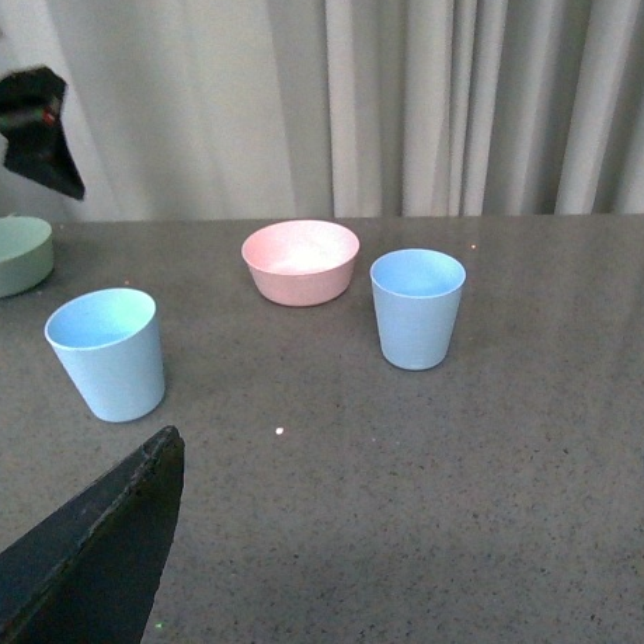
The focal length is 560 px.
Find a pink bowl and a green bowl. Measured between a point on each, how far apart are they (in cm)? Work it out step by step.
Pink bowl: at (299, 261), depth ~ 62.9 cm
Green bowl: at (18, 257), depth ~ 57.5 cm
Difference in the image plane ~ 28.6 cm
Depth difference = 62.9 - 57.5 = 5.4 cm
Straight-line distance = sqrt(difference in the image plane**2 + depth difference**2) = sqrt(28.6**2 + 5.4**2) = 29.1 cm
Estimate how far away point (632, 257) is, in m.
0.647
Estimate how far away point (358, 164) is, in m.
0.696
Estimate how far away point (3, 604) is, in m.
0.060
